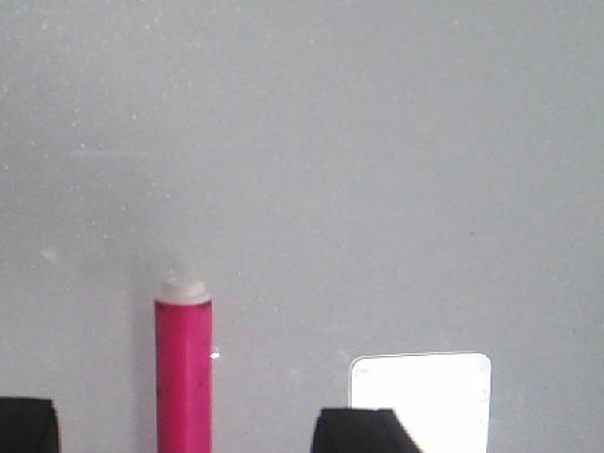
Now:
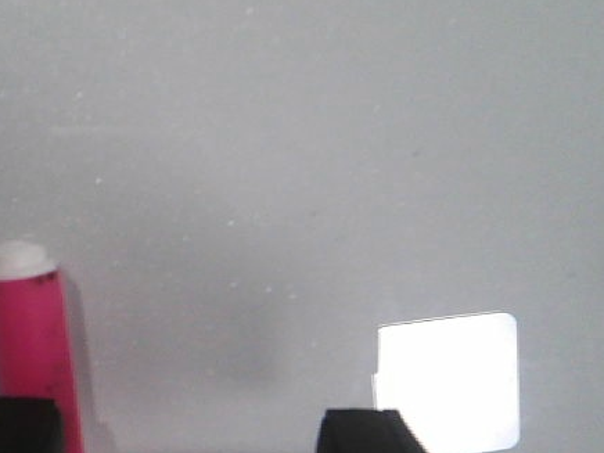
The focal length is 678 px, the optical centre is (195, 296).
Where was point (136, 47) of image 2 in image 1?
[274, 141]
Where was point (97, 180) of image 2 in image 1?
[236, 233]
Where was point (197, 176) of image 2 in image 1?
[308, 235]
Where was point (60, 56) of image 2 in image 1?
[220, 143]
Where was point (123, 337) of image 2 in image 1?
[242, 348]
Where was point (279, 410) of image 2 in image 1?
hidden
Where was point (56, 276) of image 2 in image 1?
[209, 305]
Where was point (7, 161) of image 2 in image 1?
[173, 214]
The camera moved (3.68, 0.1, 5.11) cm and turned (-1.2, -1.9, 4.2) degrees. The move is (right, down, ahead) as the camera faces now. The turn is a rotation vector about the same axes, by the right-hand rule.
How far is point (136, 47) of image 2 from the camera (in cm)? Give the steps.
Same point in image 1: (274, 141)
Lens distortion: small
With the camera's turn undone = (274, 141) rotated by (1.2, 1.9, -4.2) degrees = (285, 119)
Disparity in x = 285 − 136 = 149 px
Pixels from centre = 285 − 195 = 90 px
Depth = (focal length × move right − pixels from centre × move ahead) ÷ disparity = (678 × 3.68 − 90 × 5.11) ÷ 149 = (2495.04 − 459.9) ÷ 149 = 2035.14 ÷ 149 = 13.7 cm
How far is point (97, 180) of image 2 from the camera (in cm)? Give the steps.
Same point in image 1: (236, 233)
Lens distortion: small
With the camera's turn undone = (236, 233) rotated by (1.2, 1.9, -4.2) degrees = (253, 215)
Disparity in x = 253 − 97 = 156 px
Pixels from centre = 253 − 195 = 58 px
Depth = (focal length × move right − pixels from centre × move ahead) ÷ disparity = (678 × 3.68 − 58 × 5.11) ÷ 156 = (2495.04 − 296.38) ÷ 156 = 2198.66 ÷ 156 = 14.1 cm
